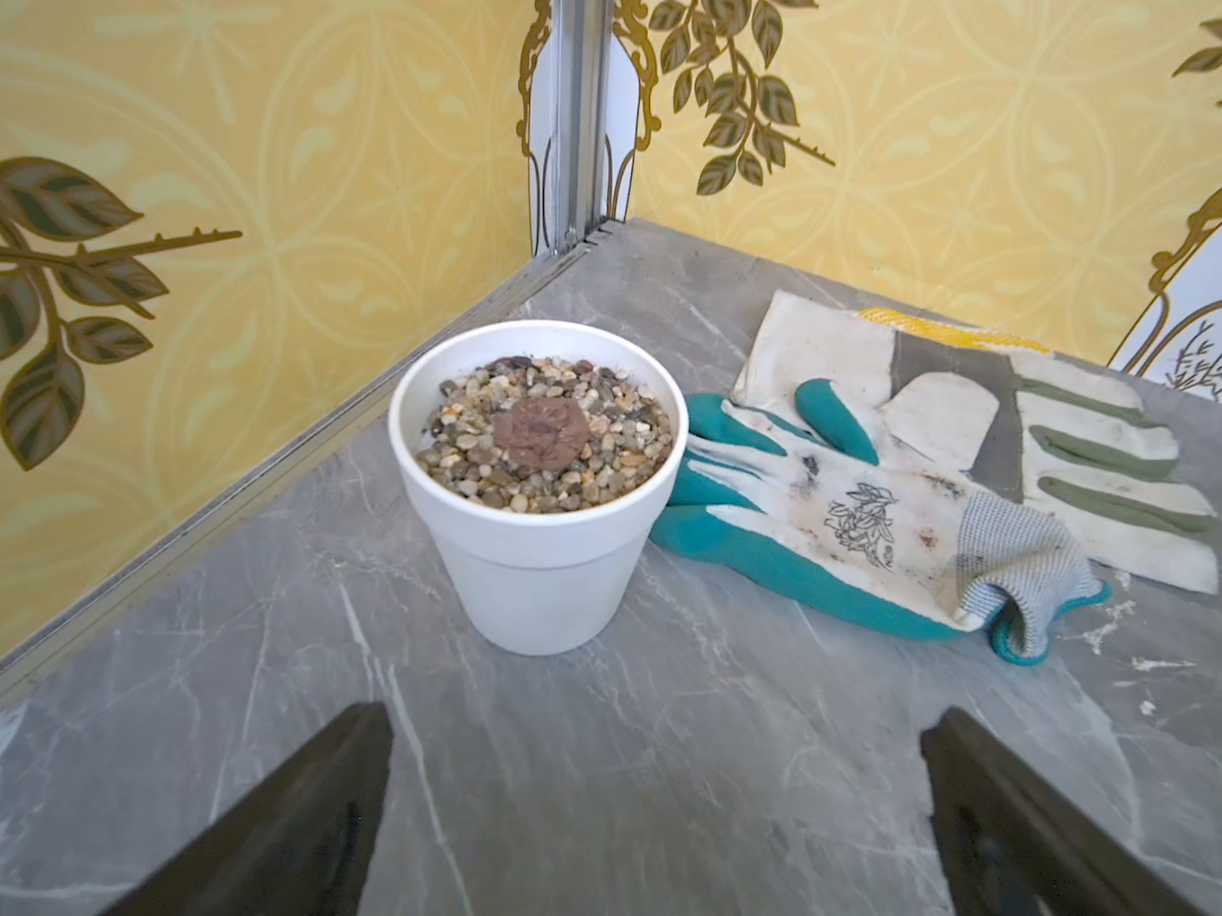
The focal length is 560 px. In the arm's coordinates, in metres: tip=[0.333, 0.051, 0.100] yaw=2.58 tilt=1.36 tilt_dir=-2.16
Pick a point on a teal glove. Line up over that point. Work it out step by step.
Teal glove: pixel (838, 534)
Where the gripper would land: (603, 901)
Error right in the picture ≈ 0.100 m
Error up in the picture ≈ 0.123 m
Picture right, in the arm's axes = (cos(yaw), sin(yaw)) = (cos(2.58), sin(2.58)) = (-0.846, 0.533)
Picture up, in the arm's axes = (-sin(yaw), cos(yaw)) = (-0.533, -0.846)
Move = error right × picture right + error up × picture up = 0.100 × (-0.846, 0.533) + 0.123 × (-0.533, -0.846) = (-0.150, -0.051) m
Goal = tip + move = (0.333, 0.051) + (-0.150, -0.051) = (0.183, 0.000) m
Length of the move = √((-0.150)² + (-0.051)²) = 0.158 m
Lined up already (within 0.02 m)? 0.158 ≥ 0.02, so no
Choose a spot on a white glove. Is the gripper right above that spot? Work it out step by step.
White glove: pixel (1096, 492)
Where the gripper would land: (603, 901)
Error right in the picture ≈ 0.254 m
Error up in the picture ≈ 0.165 m
Picture right, in the arm's axes = (cos(yaw), sin(yaw)) = (cos(2.58), sin(2.58)) = (-0.846, 0.533)
Picture up, in the arm's axes = (-sin(yaw), cos(yaw)) = (-0.533, -0.846)
Move = error right × picture right + error up × picture up = 0.254 × (-0.846, 0.533) + 0.165 × (-0.533, -0.846) = (-0.303, -0.004) m
Goal = tip + move = (0.333, 0.051) + (-0.303, -0.004) = (0.030, 0.047) m
Length of the move = √((-0.303)² + (-0.004)²) = 0.303 m
Lined up (within 0.02 m)? 0.303 ≥ 0.02, so no
